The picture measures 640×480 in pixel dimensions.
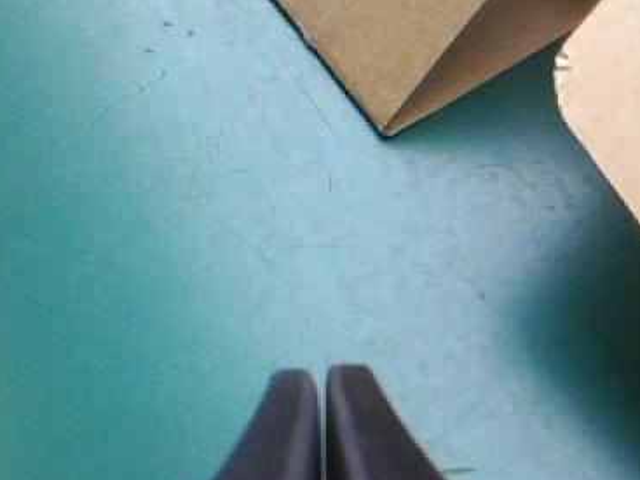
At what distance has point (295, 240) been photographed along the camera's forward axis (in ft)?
0.910

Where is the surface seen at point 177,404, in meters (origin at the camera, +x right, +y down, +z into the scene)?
(-0.043, 0.049, 0.259)

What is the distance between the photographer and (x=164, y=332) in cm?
26.8

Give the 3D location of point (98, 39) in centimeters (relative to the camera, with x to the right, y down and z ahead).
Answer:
(-8.3, -7.5, 31.9)

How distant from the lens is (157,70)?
1.021 ft

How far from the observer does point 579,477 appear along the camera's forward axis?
0.241m

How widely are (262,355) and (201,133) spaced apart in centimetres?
8.4

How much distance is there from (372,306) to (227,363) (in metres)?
0.047

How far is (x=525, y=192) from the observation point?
27.7 centimetres

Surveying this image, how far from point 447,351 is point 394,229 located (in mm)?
43

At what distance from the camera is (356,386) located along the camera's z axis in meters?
0.109

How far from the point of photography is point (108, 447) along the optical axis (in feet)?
0.836

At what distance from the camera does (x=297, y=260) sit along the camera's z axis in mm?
274

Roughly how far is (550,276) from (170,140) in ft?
0.442

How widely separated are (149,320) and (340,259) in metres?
0.063

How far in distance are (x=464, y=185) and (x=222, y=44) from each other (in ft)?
0.343

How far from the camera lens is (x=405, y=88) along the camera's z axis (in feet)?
0.929

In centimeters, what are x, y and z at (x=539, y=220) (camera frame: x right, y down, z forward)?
(6.9, -0.6, 27.3)
